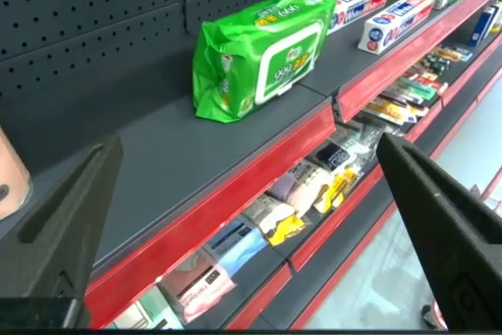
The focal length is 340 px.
Q: Teleop here, how wide is the green wipes pack so I can set the jaws?
1. 11 centimetres
2. 5 centimetres
3. 2 centimetres
A: 1
